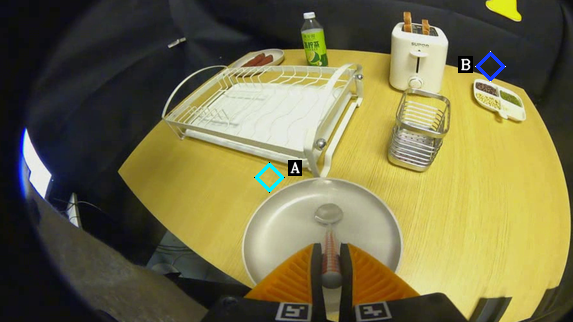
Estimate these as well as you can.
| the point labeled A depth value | 32.9 centimeters |
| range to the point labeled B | 40.3 centimeters |
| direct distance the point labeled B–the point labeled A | 84.6 centimeters |
